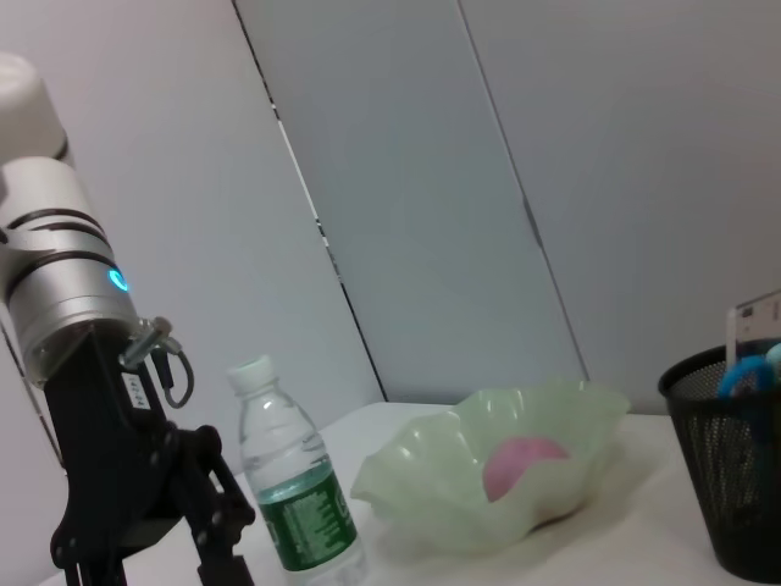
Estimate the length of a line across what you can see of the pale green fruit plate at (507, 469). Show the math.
True span ~ 19.0 cm
Edge pixels: (380, 516), (624, 413)
Apparent span = sqrt((624 - 380)**2 + (516 - 413)**2) = 265 px
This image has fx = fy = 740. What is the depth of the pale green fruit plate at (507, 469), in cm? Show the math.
Depth = focal length * true span / apparent span = 740 * 19.0 / 265 = 53.1 cm
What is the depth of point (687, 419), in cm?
37.6
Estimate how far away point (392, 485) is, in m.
0.595
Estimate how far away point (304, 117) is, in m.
0.934
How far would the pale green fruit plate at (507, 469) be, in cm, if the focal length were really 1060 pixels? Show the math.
Depth = focal length * true span / apparent span = 1060 * 19.0 / 265 = 76.0 cm
